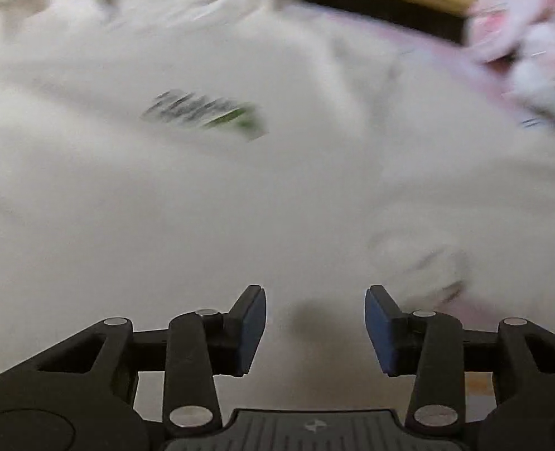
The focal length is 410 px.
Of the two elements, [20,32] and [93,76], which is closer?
[93,76]

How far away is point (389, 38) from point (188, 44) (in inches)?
7.09

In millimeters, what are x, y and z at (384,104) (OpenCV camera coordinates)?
(78, -88, 290)

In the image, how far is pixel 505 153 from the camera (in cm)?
27.3

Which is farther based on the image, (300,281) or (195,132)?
(195,132)

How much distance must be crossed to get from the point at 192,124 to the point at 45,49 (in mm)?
190

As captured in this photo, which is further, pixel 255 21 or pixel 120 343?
pixel 255 21

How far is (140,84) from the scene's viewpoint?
0.938 ft

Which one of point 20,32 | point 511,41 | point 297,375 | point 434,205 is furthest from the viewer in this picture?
point 20,32

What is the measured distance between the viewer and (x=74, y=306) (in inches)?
7.41

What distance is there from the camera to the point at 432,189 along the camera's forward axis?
24.9cm

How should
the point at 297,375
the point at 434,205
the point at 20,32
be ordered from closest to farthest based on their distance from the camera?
the point at 297,375
the point at 434,205
the point at 20,32

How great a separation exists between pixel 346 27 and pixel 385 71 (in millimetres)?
62

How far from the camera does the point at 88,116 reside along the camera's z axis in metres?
0.26

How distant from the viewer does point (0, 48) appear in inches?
12.39

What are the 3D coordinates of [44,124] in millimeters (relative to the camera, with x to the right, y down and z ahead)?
(-168, -68, 259)

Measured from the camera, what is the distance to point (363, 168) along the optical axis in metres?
0.25

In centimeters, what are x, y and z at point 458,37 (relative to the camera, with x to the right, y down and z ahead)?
(17.7, -18.5, 35.4)

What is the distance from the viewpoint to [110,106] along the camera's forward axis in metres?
0.27

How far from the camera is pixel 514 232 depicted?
9.15 inches

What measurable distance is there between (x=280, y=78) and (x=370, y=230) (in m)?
0.14

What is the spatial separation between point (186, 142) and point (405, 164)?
0.14m

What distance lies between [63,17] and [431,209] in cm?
38.5
